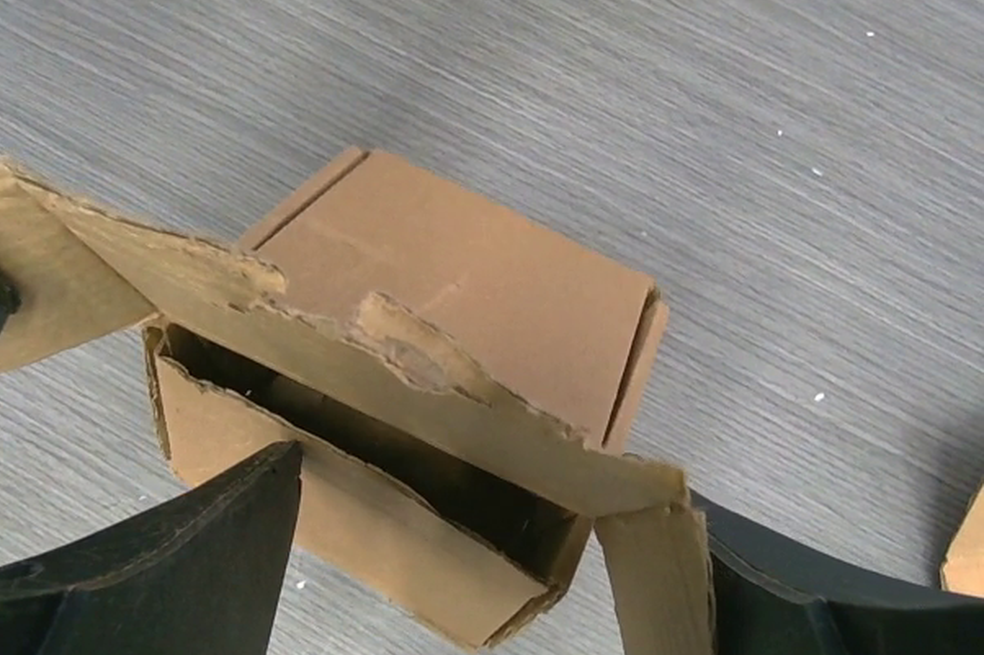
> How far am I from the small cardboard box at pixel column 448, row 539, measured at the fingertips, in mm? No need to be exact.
Approx. 17 millimeters
